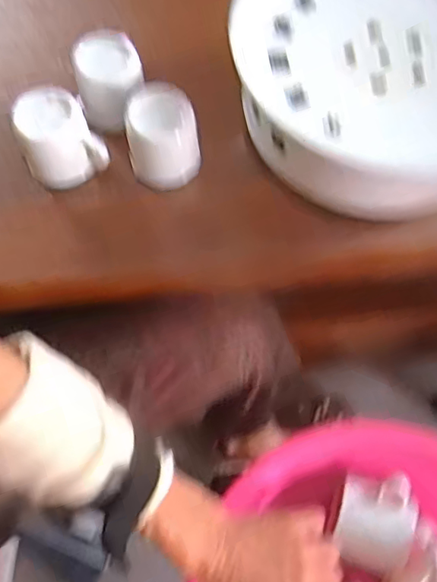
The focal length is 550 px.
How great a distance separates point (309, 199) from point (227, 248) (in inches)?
2.92

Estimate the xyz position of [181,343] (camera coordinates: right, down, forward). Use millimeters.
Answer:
(-28, 39, 416)

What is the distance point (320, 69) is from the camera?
404mm

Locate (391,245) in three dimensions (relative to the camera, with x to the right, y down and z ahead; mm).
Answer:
(136, -36, 428)

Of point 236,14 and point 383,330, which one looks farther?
point 383,330

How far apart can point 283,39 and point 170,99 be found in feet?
0.312

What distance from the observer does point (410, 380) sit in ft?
2.544

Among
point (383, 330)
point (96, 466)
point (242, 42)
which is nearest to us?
point (96, 466)

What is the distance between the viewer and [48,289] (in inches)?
16.28

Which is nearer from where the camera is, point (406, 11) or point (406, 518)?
point (406, 11)

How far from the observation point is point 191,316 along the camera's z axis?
42.1 cm

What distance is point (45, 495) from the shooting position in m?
0.322

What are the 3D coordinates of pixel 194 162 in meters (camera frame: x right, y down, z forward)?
(-0.018, -0.100, 0.428)

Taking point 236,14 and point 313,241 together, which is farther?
point 313,241

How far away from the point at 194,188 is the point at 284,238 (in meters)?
0.082

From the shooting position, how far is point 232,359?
1.418 feet

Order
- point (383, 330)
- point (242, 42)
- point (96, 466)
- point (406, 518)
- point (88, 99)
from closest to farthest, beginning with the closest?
point (96, 466), point (242, 42), point (88, 99), point (406, 518), point (383, 330)

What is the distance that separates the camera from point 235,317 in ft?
1.394

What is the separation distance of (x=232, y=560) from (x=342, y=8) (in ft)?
1.363

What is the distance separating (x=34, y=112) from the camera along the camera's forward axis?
1.292ft

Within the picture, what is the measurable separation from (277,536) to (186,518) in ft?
0.247

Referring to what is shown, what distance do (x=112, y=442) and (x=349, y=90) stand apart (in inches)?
11.60

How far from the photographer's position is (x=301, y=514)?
0.449 metres
